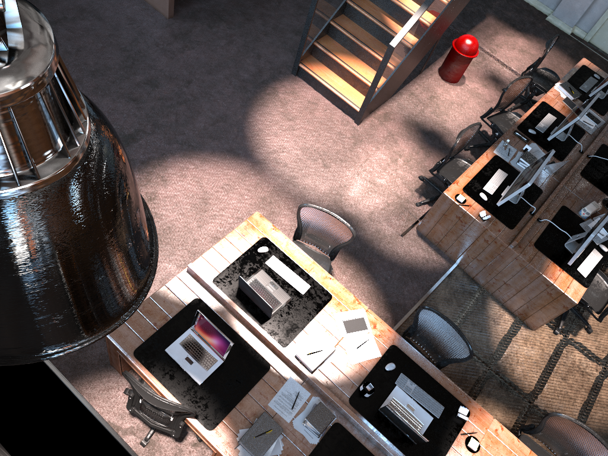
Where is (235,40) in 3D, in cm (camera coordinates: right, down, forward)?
(-96, -262, 733)

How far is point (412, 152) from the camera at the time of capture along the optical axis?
6.97 metres

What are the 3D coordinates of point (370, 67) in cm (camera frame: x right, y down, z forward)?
(88, -214, 702)

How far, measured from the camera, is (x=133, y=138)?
6.00 metres

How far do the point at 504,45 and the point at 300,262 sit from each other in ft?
20.8

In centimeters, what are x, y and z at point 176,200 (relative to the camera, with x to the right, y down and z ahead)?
(-138, -30, 569)

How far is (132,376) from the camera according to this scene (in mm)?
3598

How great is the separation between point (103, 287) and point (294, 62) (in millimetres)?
6974

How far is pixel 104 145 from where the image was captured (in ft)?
2.53

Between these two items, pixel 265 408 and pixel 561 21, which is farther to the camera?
pixel 561 21

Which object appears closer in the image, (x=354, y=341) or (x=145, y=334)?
(x=145, y=334)

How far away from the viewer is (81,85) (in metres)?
6.22

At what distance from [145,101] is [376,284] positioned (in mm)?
3499

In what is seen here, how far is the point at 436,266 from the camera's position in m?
6.05

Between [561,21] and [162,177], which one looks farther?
[561,21]

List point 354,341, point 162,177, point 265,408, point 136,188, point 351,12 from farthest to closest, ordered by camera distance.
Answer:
point 351,12
point 162,177
point 354,341
point 265,408
point 136,188

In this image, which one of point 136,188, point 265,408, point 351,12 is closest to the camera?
point 136,188

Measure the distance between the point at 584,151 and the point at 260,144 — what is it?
409 centimetres

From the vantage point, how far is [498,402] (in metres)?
5.32

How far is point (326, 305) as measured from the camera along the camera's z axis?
15.1 feet

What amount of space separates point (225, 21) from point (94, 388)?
17.4 feet

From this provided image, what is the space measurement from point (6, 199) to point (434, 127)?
23.5 feet

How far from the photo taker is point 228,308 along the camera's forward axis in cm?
435
